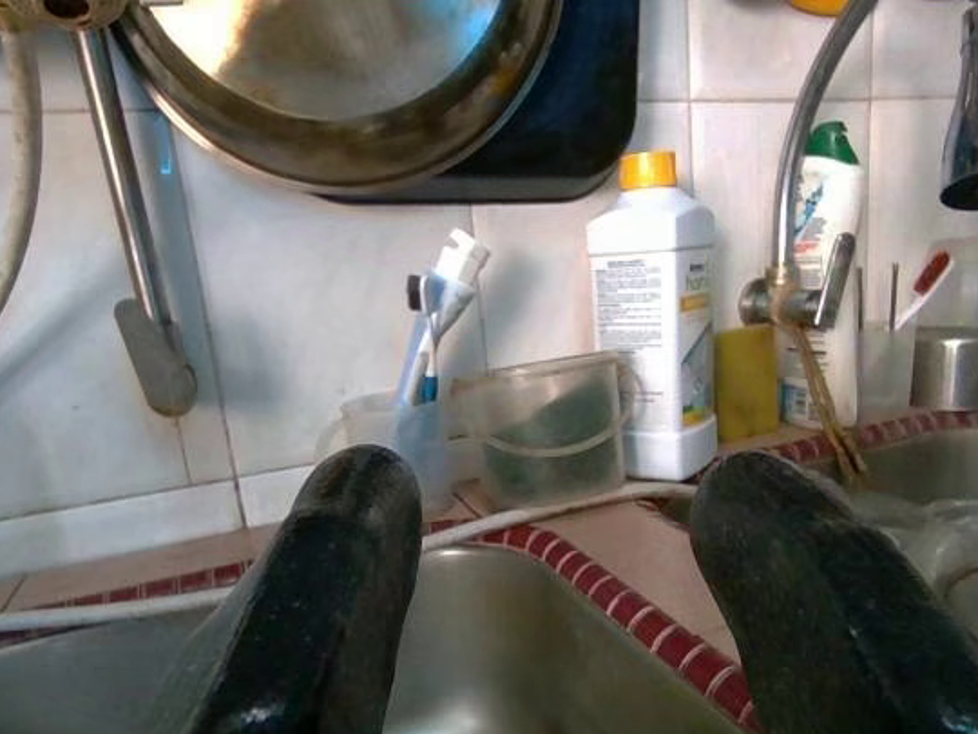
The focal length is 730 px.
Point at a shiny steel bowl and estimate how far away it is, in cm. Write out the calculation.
Location: (323, 95)
Edges: (154, 96), (520, 96)
Span in the image = 520 - 154 = 366 px
Physical span ≈ 22.0 cm
Distance from the camera = focal length × physical span / span in the image = 730 × 22.0 / 366 = 43.9 cm
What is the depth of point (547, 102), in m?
0.486
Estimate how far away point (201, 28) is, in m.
0.389
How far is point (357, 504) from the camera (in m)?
0.087
